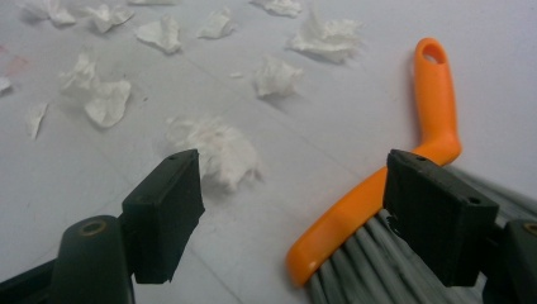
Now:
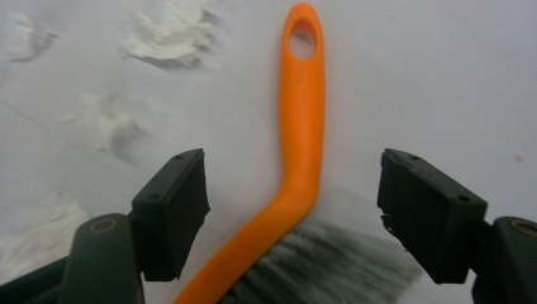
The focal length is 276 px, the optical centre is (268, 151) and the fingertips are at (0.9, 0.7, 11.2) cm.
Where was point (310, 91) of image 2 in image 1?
[442, 83]
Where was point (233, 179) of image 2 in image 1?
[371, 137]
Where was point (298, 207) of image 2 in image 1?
[449, 149]
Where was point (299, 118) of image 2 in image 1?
[435, 97]
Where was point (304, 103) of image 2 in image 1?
[438, 89]
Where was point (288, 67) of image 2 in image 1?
[422, 68]
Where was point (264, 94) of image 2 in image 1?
[395, 88]
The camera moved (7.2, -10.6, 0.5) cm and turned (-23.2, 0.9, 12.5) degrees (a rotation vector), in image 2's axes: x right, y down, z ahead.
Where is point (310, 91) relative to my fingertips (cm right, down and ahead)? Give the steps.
Same point in image 1: (442, 83)
Lens distortion: small
Corrected for the turn = (442, 83) rotated by (23.2, -0.9, -12.5) degrees = (442, -104)
Shift in y = -104 - 91 = -195 px
Pixels from centre = -104 - 151 = -255 px
Depth = (focal length * move down - pixels from centre * move ahead) / shift = (276 * (-10.6) - (-255) * 0.5) / (-195) = (-2925.6 - (-127.5)) / (-195) = -2798.1 / (-195) = 14.3 cm
Right of the camera = (x - centre x) * depth / focal length = (310 - 268) * 14.3 / 276 = 2.2 cm
Down from the camera = (y - centre y) * depth / focal length = (91 - 151) * 14.3 / 276 = -3.1 cm
From the fingertips = (right, down, depth) - fingertips = (2.2, -3.1, 14.3) - (0.9, 0.7, 11.2) = (1.3, -3.8, 3.1) cm
Is that point where the fingertips would close? no
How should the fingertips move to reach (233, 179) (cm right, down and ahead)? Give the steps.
Same point in image 1: (371, 137)
Lens distortion: small
Corrected for the turn = (371, 137) rotated by (23.2, -0.9, -12.5) degrees = (360, -9)
Shift in y = -9 - 179 = -188 px
Pixels from centre = -9 - 151 = -160 px
Depth = (focal length * move down - pixels from centre * move ahead) / shift = (276 * (-10.6) - (-160) * 0.5) / (-188) = (-2925.6 - (-80)) / (-188) = -2845.6 / (-188) = 15.1 cm
Right of the camera = (x - centre x) * depth / focal length = (233 - 268) * 15.1 / 276 = -1.9 cm
Down from the camera = (y - centre y) * depth / focal length = (179 - 151) * 15.1 / 276 = 1.5 cm
From the fingertips = (right, down, depth) - fingertips = (-1.9, 1.5, 15.1) - (0.9, 0.7, 11.2) = (-2.8, 0.8, 3.9) cm
Is that point where the fingertips would close? no
